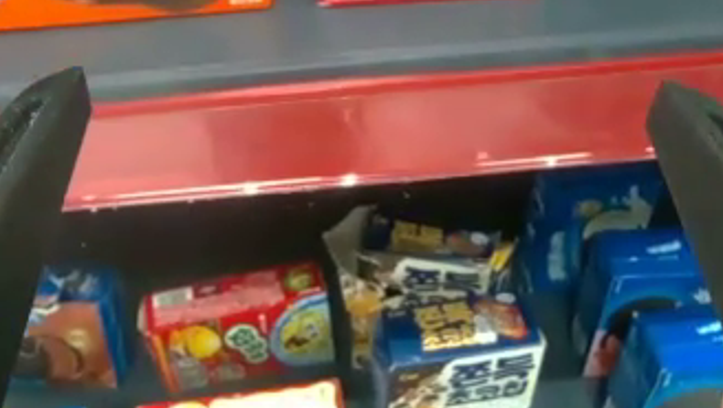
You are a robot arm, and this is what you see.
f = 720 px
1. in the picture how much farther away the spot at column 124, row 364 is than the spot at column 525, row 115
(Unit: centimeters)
36.8 cm
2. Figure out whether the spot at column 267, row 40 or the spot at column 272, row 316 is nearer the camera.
The spot at column 267, row 40
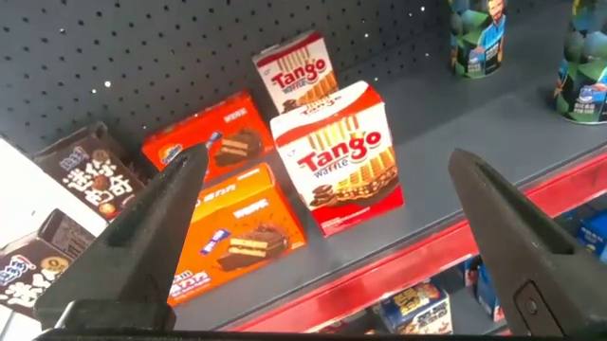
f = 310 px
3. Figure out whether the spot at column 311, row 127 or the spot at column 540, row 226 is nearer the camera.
The spot at column 540, row 226
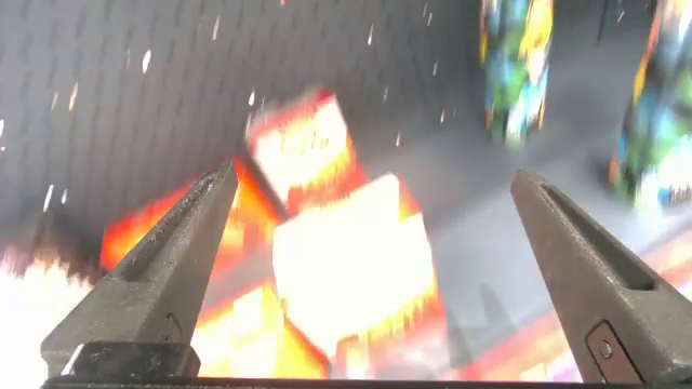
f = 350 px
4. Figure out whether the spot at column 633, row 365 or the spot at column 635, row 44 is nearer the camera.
The spot at column 633, row 365
